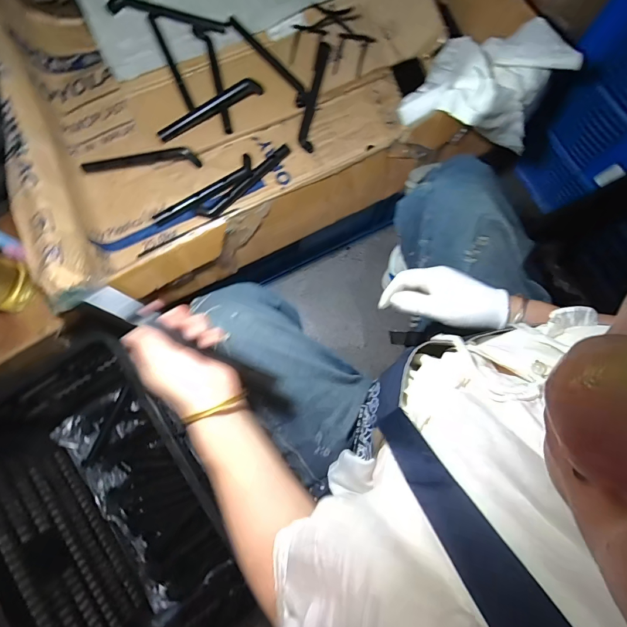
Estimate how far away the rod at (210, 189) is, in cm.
74.9
